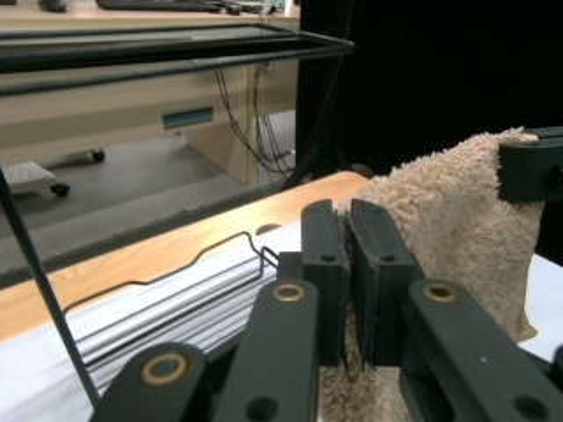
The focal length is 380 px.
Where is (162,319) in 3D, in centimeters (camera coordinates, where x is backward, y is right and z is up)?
(-38.6, -11.7, -10.8)

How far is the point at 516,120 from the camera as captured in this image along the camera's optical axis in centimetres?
109.0

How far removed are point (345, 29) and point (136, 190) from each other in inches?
43.66

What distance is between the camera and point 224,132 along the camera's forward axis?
1.851 metres

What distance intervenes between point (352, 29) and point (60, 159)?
151.8 centimetres

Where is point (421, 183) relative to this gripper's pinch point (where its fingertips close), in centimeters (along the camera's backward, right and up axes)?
(-1.9, 3.3, 1.7)

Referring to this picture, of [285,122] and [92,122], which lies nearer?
[92,122]

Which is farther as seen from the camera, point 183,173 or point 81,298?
point 183,173

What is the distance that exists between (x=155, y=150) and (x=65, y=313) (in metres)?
1.818

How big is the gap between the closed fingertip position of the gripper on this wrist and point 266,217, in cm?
46.7

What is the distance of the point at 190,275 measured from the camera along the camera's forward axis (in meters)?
0.440

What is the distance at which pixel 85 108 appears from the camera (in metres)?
1.285

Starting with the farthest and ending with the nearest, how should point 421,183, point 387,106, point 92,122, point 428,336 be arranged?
point 387,106
point 92,122
point 421,183
point 428,336

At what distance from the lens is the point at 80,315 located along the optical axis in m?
0.385

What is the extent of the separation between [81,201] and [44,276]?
1.643m

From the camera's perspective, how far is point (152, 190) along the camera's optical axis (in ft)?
5.733

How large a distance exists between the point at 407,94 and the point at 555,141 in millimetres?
1374

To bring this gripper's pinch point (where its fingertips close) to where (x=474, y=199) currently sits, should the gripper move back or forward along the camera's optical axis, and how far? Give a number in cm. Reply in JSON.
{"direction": "forward", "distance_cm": 3.6}

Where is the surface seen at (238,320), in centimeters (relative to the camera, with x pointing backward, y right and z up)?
(-39.0, -4.3, -11.1)

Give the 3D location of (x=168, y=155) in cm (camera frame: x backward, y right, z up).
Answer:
(-204.9, -59.4, 29.2)

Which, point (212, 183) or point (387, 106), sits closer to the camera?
point (387, 106)

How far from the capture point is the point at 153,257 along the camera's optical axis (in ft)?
1.614

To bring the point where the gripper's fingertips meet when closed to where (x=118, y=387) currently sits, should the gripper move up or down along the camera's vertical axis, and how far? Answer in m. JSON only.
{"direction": "down", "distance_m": 0.016}

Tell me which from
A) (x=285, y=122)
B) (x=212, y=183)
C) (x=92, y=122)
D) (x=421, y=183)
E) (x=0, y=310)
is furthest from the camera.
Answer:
(x=285, y=122)

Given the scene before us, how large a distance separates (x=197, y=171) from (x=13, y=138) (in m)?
0.828

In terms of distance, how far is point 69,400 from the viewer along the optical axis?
313mm

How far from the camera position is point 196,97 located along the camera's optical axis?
150.3 cm
